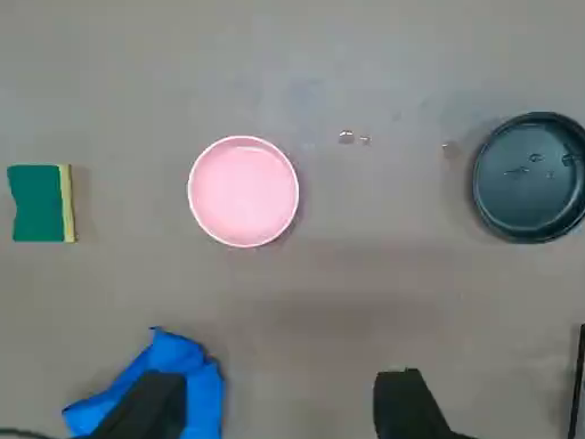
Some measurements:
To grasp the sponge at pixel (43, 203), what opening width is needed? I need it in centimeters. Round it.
7

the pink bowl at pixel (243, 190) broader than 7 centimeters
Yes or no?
yes

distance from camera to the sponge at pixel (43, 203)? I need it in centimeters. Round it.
57

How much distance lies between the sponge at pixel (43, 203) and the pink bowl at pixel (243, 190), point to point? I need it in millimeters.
264

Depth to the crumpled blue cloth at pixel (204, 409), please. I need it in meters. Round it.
0.60

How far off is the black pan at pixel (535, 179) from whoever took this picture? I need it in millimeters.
573

